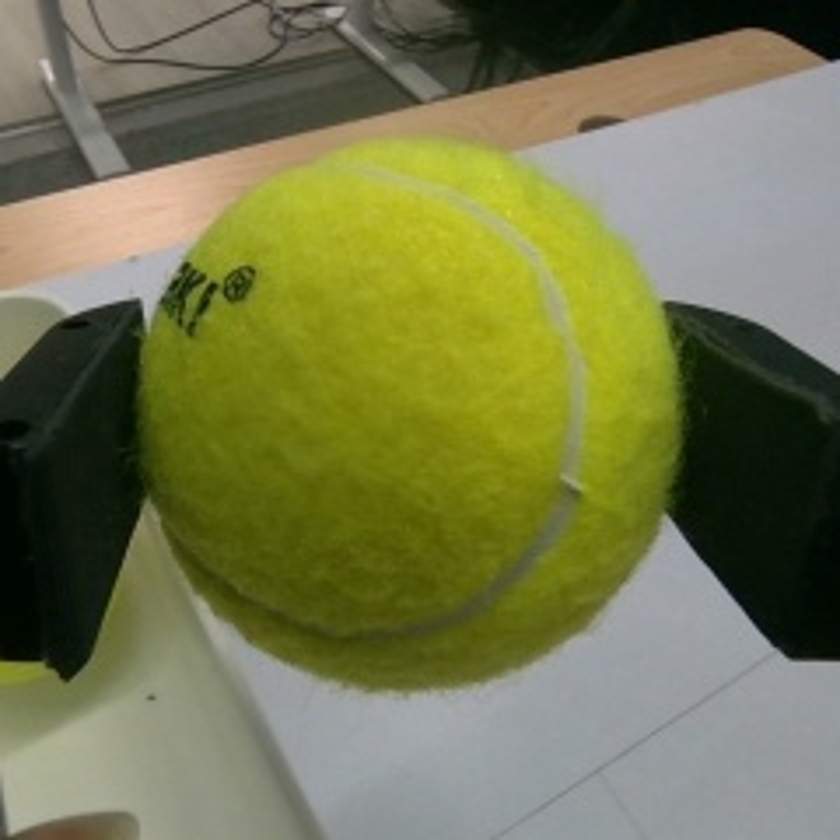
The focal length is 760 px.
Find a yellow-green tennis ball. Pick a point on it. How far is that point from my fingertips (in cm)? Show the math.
Where the fingertips would meet: pixel (383, 387), depth ≈ 10.8 cm
Yellow-green tennis ball: pixel (407, 393), depth ≈ 6.2 cm
Ahead = object depth - fingertip depth = 6.2 - 10.8 = -4.6 cm
Right of the fingertips ≈ 0.0 cm
Down from the fingertips ≈ 0.2 cm
Total distance = √(ahead² + right² + down²) = √((-4.6)² + 0.0² + 0.2²) = 4.6 cm
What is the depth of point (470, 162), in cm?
7.3
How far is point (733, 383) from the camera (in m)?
0.088
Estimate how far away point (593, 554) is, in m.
0.069
